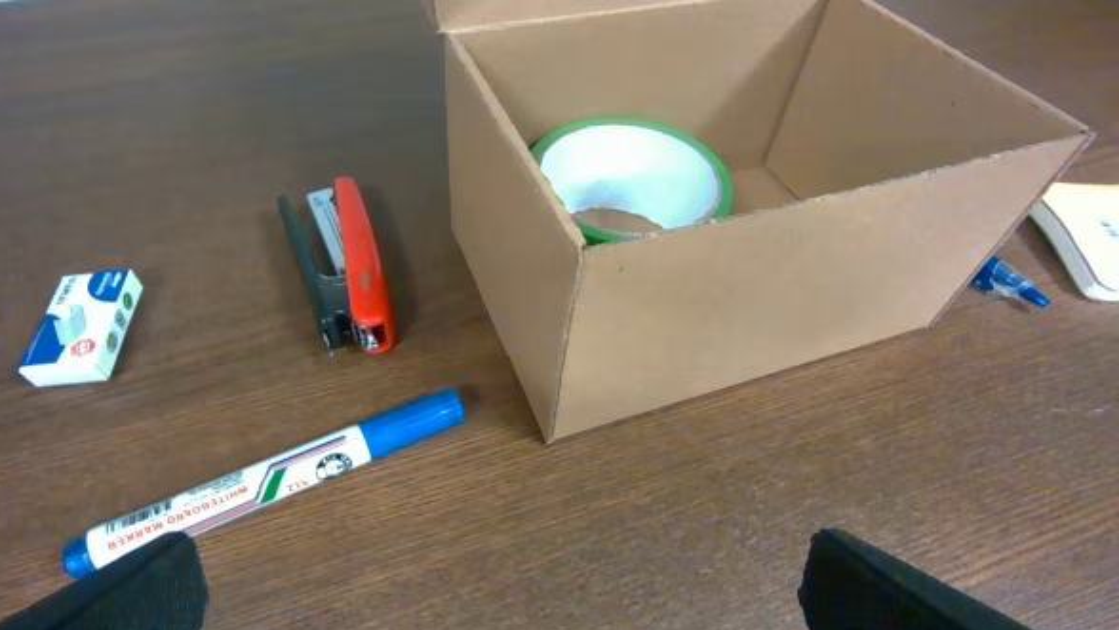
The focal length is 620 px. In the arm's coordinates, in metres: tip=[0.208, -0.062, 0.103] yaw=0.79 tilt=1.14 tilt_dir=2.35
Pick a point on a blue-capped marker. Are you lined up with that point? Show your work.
Blue-capped marker: pixel (263, 484)
Going straight down, the gripper lands: below the picture
Offset right in the picture: about -0.082 m
Offset up in the picture: about 0.062 m
Picture right, in the arm's axes = (cos(yaw), sin(yaw)) = (cos(0.79), sin(0.79)) = (0.704, 0.710)
Picture up, in the arm's axes = (-sin(yaw), cos(yaw)) = (-0.710, 0.704)
Move = offset right * picture right + offset up * picture up = -0.082 * (0.704, 0.710) + 0.062 * (-0.710, 0.704) = (-0.102, -0.015) m
New position = tip + move = (0.208, -0.062) + (-0.102, -0.015) = (0.106, -0.077) m
Length of the move = sqrt((-0.102)^2 + (-0.015)^2) = 0.103 m
Lined up (within 0.02 m)? 0.103 >= 0.02, so no
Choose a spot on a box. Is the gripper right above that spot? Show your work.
Box: pixel (94, 305)
Going straight down, the gripper lands: below the picture
Offset right in the picture: about -0.173 m
Offset up in the picture: about 0.139 m
Picture right, in the arm's axes = (cos(yaw), sin(yaw)) = (cos(0.79), sin(0.79)) = (0.704, 0.710)
Picture up, in the arm's axes = (-sin(yaw), cos(yaw)) = (-0.710, 0.704)
Move = offset right * picture right + offset up * picture up = -0.173 * (0.704, 0.710) + 0.139 * (-0.710, 0.704) = (-0.220, -0.025) m
New position = tip + move = (0.208, -0.062) + (-0.220, -0.025) = (-0.012, -0.087) m
Length of the move = sqrt((-0.220)^2 + (-0.025)^2) = 0.221 m
Lined up (within 0.02 m)? 0.221 >= 0.02, so no
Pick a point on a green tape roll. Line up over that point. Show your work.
Green tape roll: pixel (627, 164)
Going straight down, the gripper lands: below the picture
Offset right in the picture: about 0.053 m
Offset up in the picture: about 0.206 m
Picture right, in the arm's axes = (cos(yaw), sin(yaw)) = (cos(0.79), sin(0.79)) = (0.704, 0.710)
Picture up, in the arm's axes = (-sin(yaw), cos(yaw)) = (-0.710, 0.704)
Move = offset right * picture right + offset up * picture up = 0.053 * (0.704, 0.710) + 0.206 * (-0.710, 0.704) = (-0.109, 0.183) m
New position = tip + move = (0.208, -0.062) + (-0.109, 0.183) = (0.099, 0.121) m
Length of the move = sqrt((-0.109)^2 + 0.183^2) = 0.213 m
Already lined up (within 0.02 m)? 0.213 >= 0.02, so no
